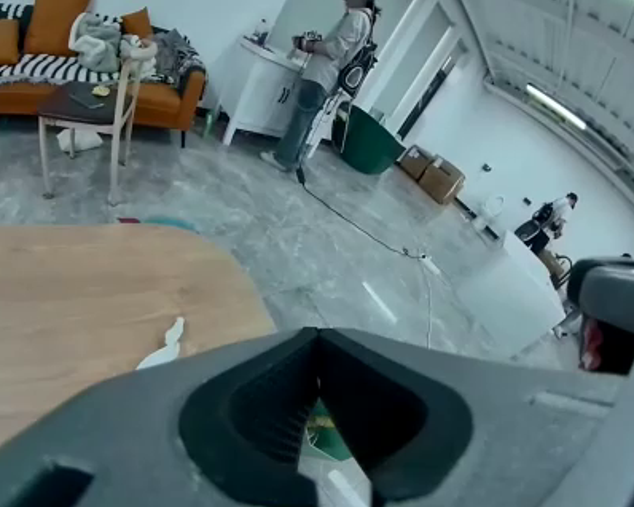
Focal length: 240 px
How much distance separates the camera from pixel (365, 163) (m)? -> I'd estimate 2.805 metres.
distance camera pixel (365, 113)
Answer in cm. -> Roughly 232.9 centimetres.
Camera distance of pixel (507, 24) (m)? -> It's 1.869 metres away.
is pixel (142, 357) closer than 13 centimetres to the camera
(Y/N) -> N.
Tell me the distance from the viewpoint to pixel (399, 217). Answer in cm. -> Maybe 247.6 centimetres.
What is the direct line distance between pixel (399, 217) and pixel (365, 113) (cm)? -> The distance is about 120.8 centimetres.
